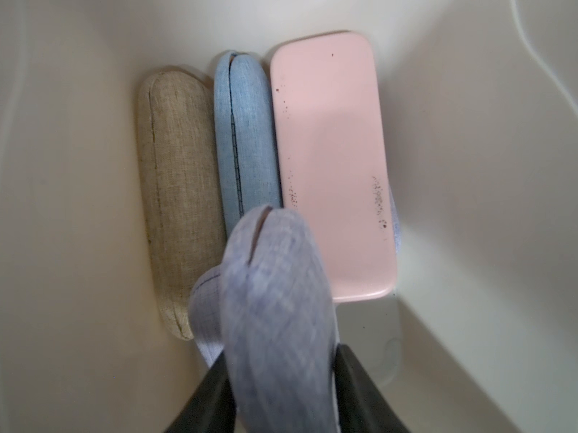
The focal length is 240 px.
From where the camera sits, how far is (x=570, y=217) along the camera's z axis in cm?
10.4

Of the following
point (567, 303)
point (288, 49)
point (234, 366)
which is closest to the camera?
point (234, 366)

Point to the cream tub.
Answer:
[50,187]

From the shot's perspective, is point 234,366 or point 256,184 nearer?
point 234,366

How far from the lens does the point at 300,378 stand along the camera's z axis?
70mm

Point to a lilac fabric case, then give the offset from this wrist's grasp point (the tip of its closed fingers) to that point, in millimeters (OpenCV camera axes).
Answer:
[275, 281], offset (-5, -32, -20)

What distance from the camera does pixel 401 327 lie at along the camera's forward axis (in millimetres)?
226

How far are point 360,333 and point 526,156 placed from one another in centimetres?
17.2

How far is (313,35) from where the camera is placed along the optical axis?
15.5 centimetres

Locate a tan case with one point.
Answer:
(178,187)

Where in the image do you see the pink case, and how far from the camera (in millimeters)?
(328, 150), 155 millimeters

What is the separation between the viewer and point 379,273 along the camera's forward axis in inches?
6.10

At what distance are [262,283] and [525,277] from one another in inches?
5.44

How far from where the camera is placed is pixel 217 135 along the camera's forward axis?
149 millimetres

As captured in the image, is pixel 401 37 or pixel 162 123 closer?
pixel 162 123

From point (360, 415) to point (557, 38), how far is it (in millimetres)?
152

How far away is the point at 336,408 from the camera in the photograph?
0.081 metres

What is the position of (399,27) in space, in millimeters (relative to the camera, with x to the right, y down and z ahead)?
(70, -112, 153)

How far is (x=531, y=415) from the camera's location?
131 mm

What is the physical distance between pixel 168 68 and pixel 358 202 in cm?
14.4

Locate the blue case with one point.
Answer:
[245,131]

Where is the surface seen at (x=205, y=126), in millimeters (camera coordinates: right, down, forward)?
(-52, -52, 150)
